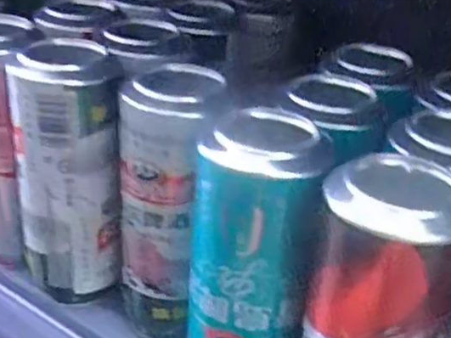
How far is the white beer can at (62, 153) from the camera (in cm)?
39.9
